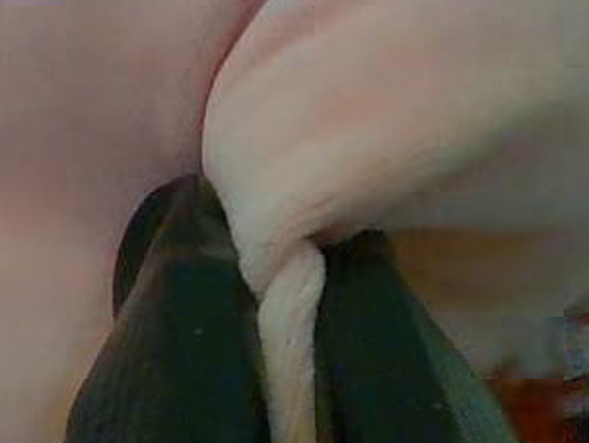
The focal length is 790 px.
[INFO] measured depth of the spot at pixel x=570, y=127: 3.3 inches
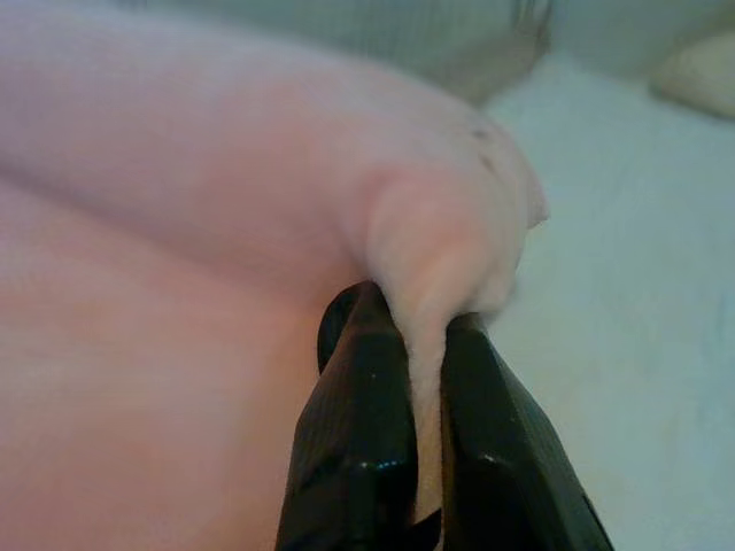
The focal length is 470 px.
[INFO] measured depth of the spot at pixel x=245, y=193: 4.1 inches
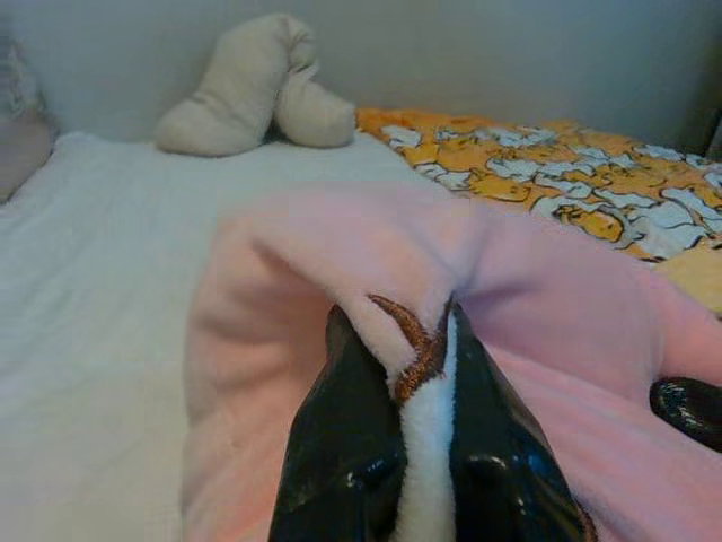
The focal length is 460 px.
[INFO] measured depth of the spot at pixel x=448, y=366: 2.5 inches
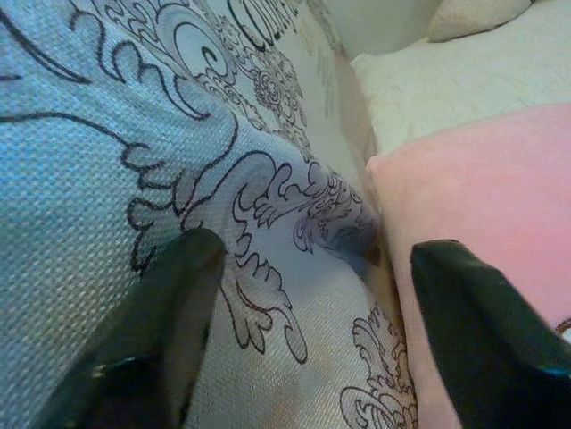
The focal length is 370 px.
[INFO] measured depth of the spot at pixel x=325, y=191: 7.5 inches
